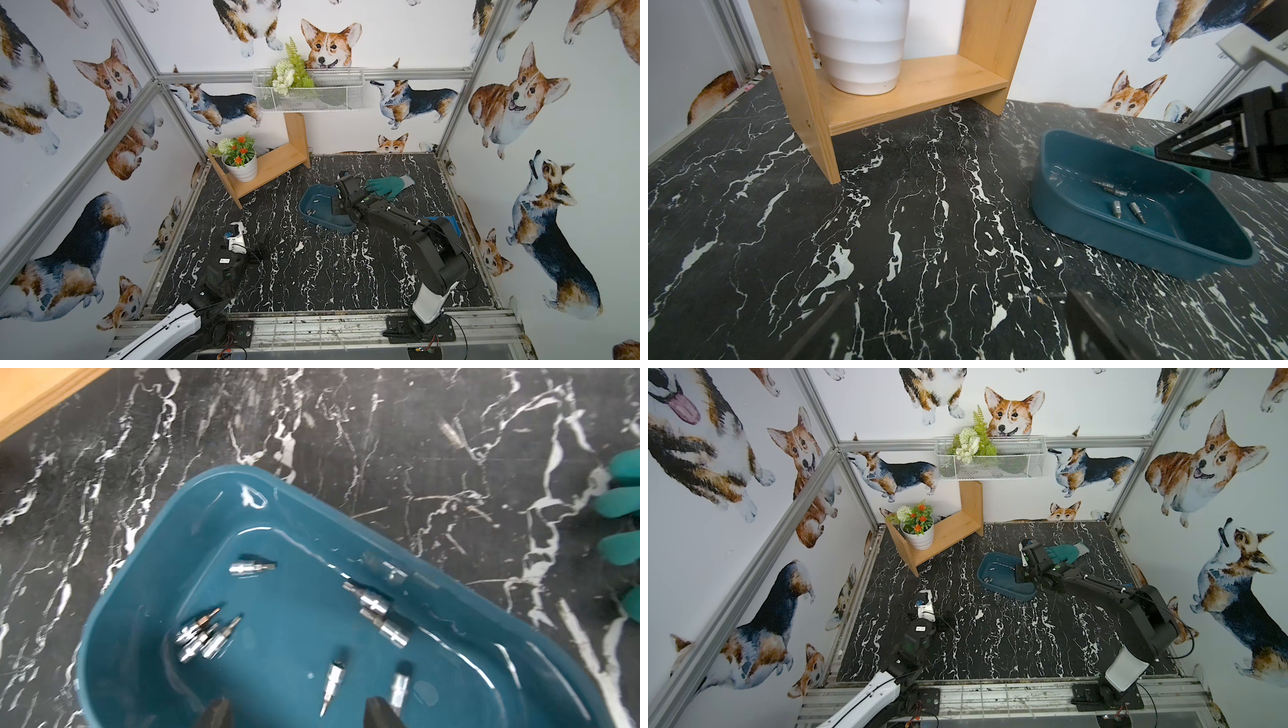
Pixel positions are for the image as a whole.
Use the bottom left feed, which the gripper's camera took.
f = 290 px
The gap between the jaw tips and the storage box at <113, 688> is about 14.3 cm.
